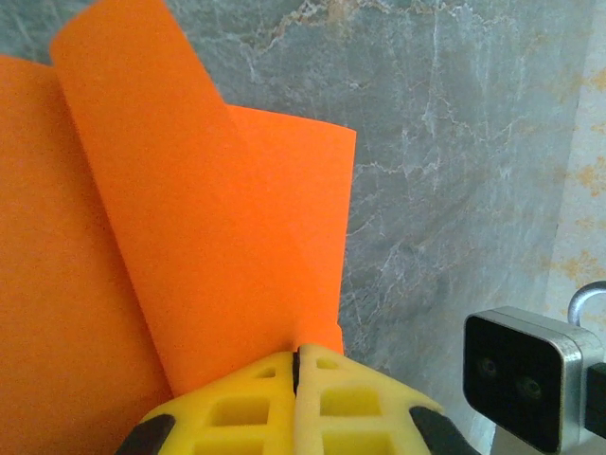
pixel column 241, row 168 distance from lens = 7 cm
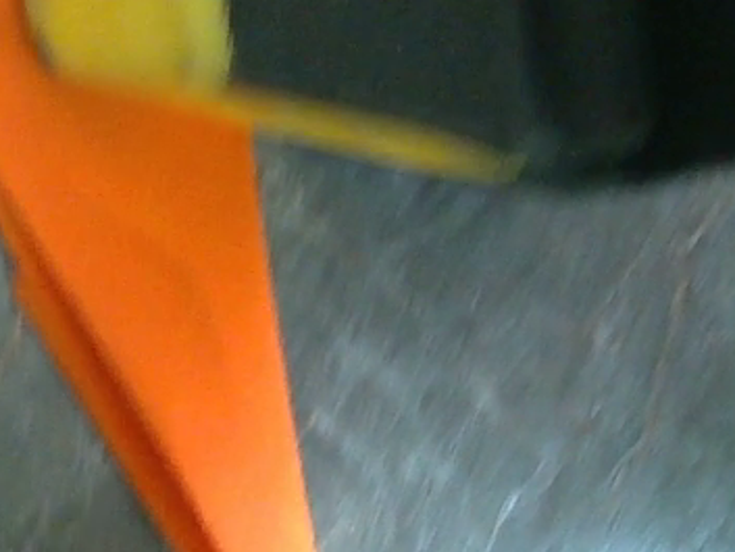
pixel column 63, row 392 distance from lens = 11 cm
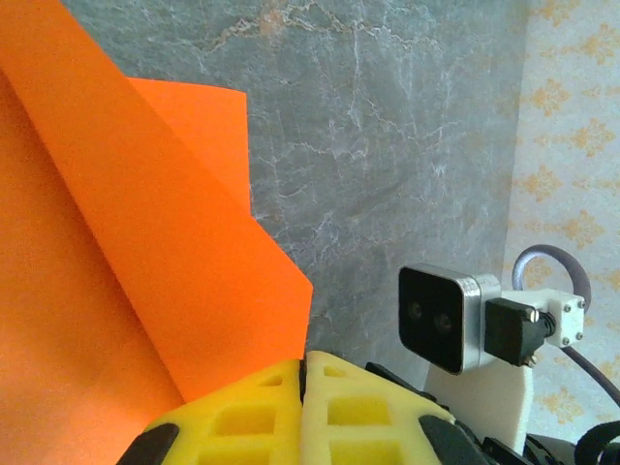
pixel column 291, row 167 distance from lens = 15 cm
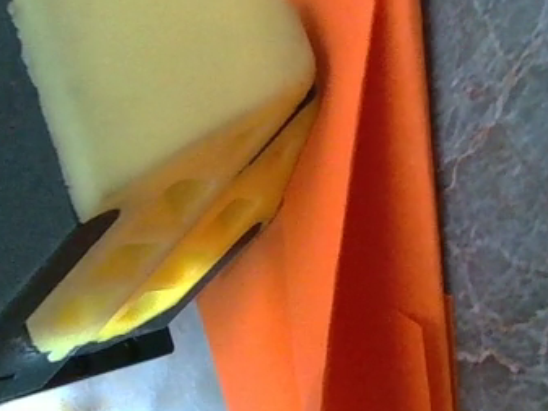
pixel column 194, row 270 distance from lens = 12 cm
